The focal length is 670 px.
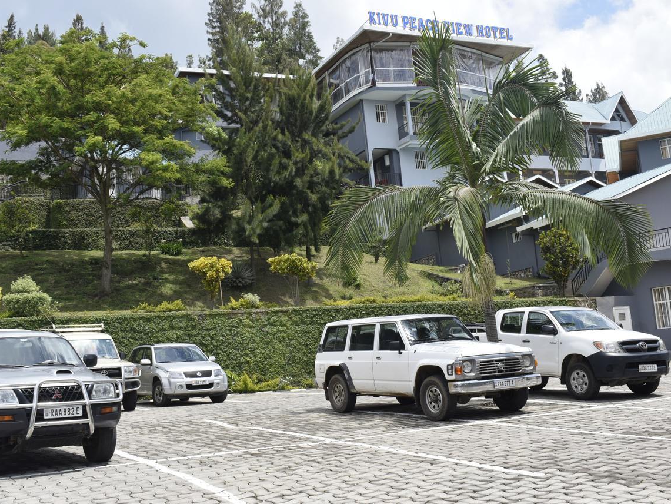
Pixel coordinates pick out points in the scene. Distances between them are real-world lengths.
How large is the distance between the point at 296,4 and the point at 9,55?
5115 centimetres

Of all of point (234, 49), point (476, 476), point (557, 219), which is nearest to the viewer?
point (476, 476)

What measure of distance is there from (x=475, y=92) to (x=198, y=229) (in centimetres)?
2252

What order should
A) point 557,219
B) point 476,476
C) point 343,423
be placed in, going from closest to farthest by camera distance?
1. point 476,476
2. point 343,423
3. point 557,219

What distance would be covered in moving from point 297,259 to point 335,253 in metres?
14.3

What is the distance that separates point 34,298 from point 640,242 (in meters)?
16.2

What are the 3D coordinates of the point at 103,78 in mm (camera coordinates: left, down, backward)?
(10501, -7874, -30400)

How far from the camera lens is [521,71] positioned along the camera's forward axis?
1687cm

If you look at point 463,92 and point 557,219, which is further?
point 463,92

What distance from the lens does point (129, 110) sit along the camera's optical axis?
100.0ft

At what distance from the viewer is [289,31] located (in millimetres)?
75004

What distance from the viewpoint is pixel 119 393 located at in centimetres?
927

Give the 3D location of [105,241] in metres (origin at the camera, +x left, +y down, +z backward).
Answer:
(10.80, -0.48, -31.51)

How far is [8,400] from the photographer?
8308 mm

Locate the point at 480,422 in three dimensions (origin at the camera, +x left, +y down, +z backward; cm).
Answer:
(-250, 295, -1169)

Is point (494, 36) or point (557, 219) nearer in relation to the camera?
point (557, 219)

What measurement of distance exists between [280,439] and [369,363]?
10.9ft

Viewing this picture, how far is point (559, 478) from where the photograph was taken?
7.05 meters

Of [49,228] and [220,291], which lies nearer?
[220,291]

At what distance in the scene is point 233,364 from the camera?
2185cm

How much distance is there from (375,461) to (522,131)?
10.5 meters

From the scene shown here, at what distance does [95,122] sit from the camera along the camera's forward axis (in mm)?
29789

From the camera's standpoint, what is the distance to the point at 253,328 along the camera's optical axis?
72.8 ft
